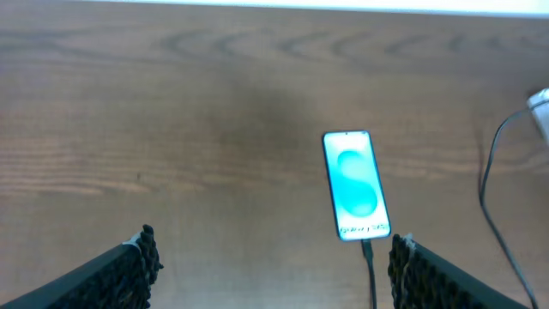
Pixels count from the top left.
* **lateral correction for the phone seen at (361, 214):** right
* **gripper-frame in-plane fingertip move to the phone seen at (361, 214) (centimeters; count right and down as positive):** [12, 17]
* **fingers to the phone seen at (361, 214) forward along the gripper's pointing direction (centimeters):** 24
